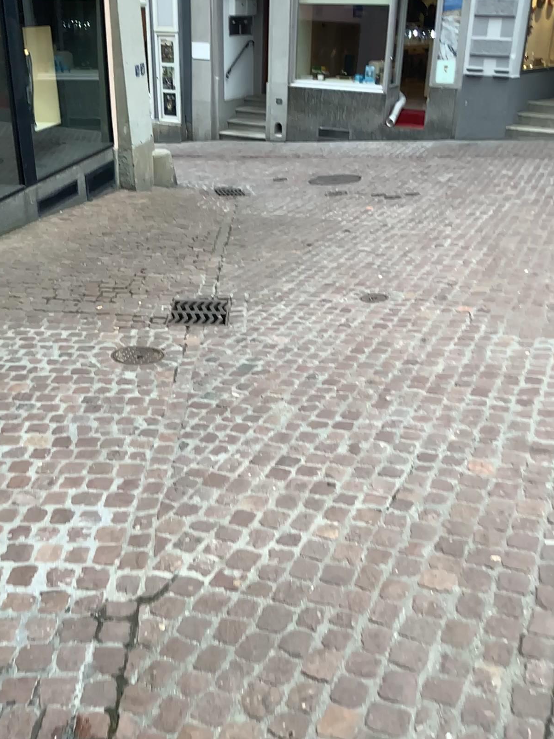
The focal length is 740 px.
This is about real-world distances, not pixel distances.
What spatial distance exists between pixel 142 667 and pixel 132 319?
284cm

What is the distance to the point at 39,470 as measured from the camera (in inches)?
114

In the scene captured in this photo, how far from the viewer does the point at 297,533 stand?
2519 mm

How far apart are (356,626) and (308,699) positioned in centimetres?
29

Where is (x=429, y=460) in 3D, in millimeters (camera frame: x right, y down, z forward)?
(601, 361, 2923)

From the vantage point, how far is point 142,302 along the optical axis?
4861 millimetres

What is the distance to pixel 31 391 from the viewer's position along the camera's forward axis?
3.54 m

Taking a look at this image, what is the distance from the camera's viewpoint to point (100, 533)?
100 inches

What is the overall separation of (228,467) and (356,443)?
55 centimetres

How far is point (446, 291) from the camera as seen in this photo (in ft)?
16.2

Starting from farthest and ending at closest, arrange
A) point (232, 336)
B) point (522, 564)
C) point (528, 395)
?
point (232, 336) > point (528, 395) > point (522, 564)

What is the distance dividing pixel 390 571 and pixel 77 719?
1.00m

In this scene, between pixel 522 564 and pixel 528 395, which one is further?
pixel 528 395

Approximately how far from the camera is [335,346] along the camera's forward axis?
4.12 m

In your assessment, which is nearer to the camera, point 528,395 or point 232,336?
point 528,395

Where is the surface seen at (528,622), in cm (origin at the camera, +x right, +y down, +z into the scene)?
(71, 71, 208)

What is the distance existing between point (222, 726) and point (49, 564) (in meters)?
0.87

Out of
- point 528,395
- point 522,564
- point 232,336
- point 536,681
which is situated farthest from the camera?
point 232,336

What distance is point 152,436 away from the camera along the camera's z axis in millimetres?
3171

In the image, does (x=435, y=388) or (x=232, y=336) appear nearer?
(x=435, y=388)

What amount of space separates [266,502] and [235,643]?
0.70 meters

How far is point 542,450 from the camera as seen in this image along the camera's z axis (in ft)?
9.66

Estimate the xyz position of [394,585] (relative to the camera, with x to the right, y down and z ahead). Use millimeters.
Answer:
(357, 654, 2252)
